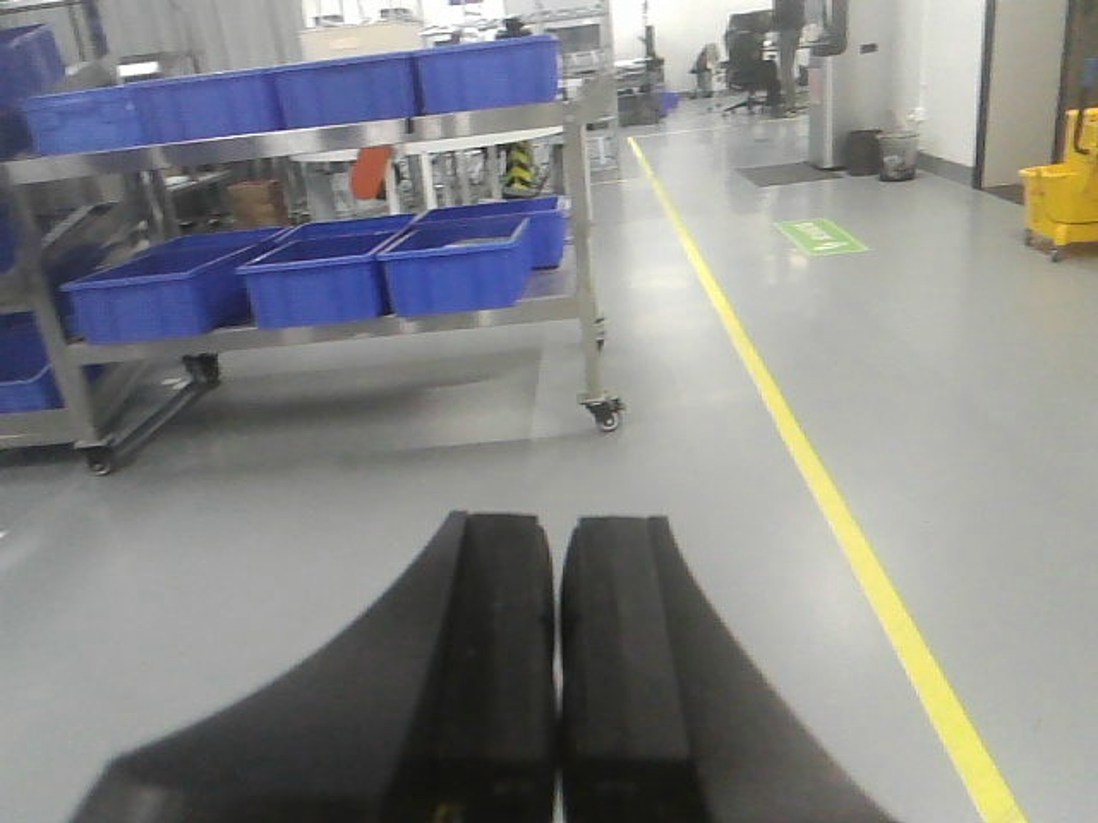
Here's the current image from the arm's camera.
Prompt: Length of the blue bin near column 501, row 72 (longest side), in meters?
Response: ~0.34 m

Prompt: Where along the depth axis is the shelf rack near column 561, row 295, counting from the camera, in meters?
Response: ~2.23 m

Prompt: How far does the camera sit from the blue bin near column 501, row 72, in meters?
Response: ~2.07 m

